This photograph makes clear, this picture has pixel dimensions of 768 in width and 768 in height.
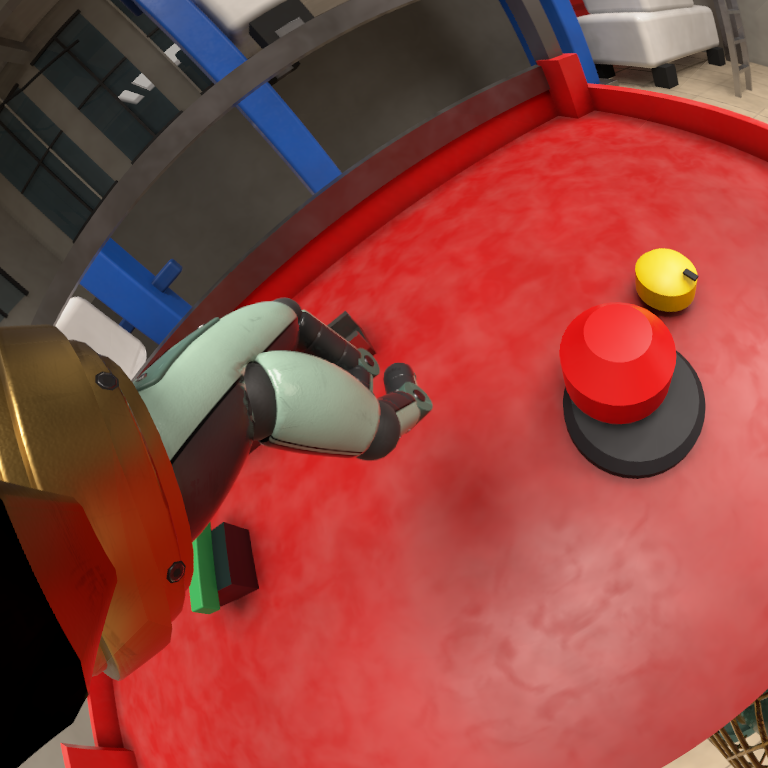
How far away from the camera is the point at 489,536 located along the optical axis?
21.8 cm

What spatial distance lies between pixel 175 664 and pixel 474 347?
1.716 ft

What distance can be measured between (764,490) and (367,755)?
1.095 ft

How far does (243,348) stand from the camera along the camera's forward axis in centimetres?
7.8

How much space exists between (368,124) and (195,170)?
201.7cm

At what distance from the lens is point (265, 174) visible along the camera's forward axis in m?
3.272

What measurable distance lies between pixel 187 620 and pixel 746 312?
661 mm

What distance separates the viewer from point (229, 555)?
0.291 meters

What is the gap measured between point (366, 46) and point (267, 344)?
448.3cm

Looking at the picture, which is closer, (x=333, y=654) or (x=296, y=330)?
(x=296, y=330)

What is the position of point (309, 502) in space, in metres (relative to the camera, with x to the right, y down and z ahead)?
(-0.072, 0.114, 0.318)

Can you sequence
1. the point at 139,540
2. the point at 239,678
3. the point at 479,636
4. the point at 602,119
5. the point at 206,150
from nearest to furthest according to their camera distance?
the point at 139,540, the point at 479,636, the point at 239,678, the point at 602,119, the point at 206,150

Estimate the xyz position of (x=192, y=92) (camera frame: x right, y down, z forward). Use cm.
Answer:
(-200.9, -305.8, 235.9)

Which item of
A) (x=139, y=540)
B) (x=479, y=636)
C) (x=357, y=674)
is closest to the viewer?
(x=139, y=540)

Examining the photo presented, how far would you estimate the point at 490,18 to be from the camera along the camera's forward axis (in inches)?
99.28

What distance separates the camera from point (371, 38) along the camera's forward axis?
8.264ft

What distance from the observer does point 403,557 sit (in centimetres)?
24.2

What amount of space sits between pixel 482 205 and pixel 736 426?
402 millimetres

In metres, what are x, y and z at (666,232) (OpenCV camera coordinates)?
(0.285, -0.153, 0.248)

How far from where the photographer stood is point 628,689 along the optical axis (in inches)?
4.40

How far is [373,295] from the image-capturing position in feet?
1.440

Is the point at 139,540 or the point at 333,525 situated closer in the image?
the point at 139,540

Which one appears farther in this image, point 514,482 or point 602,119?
point 602,119
